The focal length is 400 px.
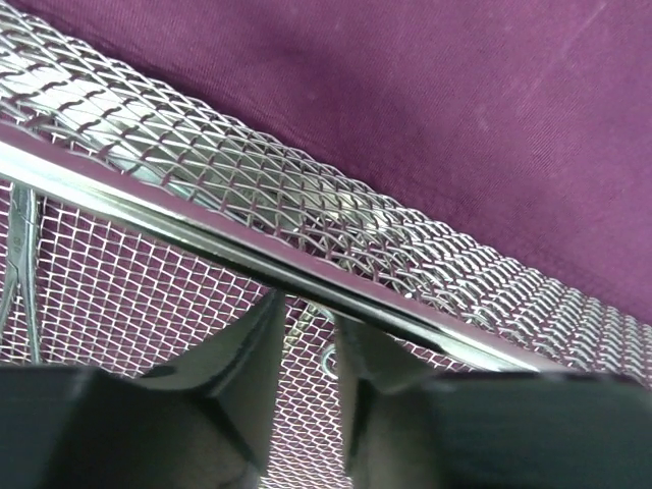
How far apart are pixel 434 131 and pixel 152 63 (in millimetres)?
82

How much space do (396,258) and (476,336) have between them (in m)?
0.027

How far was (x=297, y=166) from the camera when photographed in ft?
0.376

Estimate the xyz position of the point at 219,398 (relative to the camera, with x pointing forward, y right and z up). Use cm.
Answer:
(6.3, -1.7, -2.4)

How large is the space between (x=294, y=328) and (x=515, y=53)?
121 mm

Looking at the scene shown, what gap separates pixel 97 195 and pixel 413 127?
0.285ft

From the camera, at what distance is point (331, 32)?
103mm

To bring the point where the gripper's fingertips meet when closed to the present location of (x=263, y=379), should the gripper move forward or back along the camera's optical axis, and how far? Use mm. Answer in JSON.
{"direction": "back", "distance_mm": 44}

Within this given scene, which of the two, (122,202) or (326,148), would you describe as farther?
(326,148)

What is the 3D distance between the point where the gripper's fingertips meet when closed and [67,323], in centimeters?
10.4

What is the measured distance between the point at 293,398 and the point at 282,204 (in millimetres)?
132

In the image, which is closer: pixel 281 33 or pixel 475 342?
pixel 475 342

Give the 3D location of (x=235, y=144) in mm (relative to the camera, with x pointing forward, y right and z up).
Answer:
(105, -23, 27)

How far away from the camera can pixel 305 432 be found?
210 mm

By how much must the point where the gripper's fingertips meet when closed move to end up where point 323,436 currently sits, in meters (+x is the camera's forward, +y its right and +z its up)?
(0.063, 0.005, -0.083)

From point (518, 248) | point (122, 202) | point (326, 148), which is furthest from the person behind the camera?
point (518, 248)

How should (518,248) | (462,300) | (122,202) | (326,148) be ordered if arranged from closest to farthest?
(122,202), (462,300), (326,148), (518,248)

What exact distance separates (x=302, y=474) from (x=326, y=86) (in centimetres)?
22.4

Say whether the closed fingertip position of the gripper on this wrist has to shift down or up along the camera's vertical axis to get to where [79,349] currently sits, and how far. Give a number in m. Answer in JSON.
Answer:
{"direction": "down", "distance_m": 0.027}

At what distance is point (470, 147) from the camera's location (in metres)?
0.121

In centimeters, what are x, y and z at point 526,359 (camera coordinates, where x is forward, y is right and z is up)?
(8.6, 4.4, -2.4)

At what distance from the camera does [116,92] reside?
94 millimetres

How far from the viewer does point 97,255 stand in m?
0.144

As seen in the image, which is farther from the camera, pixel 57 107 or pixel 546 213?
pixel 546 213

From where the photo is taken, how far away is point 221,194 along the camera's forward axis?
0.082 m

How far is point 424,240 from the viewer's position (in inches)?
4.60

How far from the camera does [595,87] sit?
11.0 centimetres
